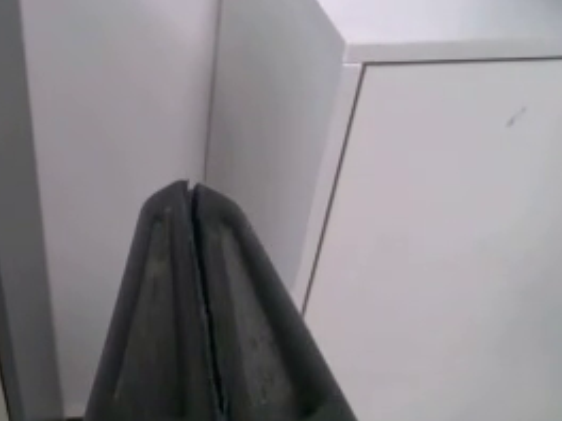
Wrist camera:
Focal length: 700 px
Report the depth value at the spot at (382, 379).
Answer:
roughly 48.1 centimeters
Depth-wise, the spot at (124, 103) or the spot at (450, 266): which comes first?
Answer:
the spot at (450, 266)
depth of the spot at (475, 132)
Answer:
roughly 35.9 centimeters
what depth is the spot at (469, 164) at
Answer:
roughly 37.2 centimeters
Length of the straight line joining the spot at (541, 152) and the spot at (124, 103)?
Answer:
roughly 34.9 centimeters
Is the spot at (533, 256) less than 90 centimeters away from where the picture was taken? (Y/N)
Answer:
Y
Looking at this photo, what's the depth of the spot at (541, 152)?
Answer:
roughly 37.9 centimeters
